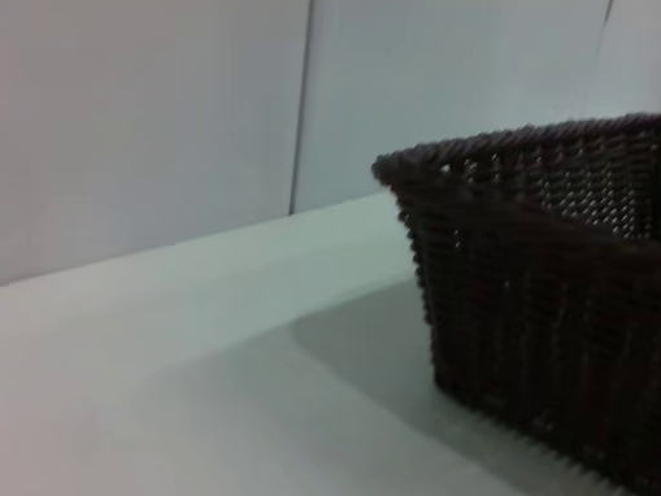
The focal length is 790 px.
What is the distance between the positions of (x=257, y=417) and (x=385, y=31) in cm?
30.3

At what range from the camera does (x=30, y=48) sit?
0.400 metres

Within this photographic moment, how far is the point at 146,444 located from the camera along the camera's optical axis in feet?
1.160

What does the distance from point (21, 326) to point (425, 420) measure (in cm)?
22.1

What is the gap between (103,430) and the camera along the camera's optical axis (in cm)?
35.9

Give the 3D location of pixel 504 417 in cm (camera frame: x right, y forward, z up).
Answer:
(8.5, 38.6, -8.3)

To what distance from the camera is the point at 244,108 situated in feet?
1.676

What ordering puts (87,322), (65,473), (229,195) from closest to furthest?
(65,473), (87,322), (229,195)

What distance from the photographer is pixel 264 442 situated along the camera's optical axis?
36.4cm

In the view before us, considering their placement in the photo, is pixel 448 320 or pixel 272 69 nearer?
pixel 448 320

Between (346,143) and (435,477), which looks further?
(346,143)

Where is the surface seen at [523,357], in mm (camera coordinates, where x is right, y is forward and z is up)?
(88, 357, -50)

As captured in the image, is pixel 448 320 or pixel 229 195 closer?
pixel 448 320

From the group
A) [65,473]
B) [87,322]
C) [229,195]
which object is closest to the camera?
[65,473]

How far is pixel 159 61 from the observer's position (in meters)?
0.454

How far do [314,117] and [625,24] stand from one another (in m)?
0.407

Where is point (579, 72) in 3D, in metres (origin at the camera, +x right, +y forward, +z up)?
(0.239, 0.769, 0.169)

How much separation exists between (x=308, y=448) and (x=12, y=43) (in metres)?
0.243

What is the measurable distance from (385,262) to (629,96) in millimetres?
454

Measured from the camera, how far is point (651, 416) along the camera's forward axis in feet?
1.078

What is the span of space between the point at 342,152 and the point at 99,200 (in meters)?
0.190

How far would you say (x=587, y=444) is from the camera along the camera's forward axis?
359 mm

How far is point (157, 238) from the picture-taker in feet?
1.699
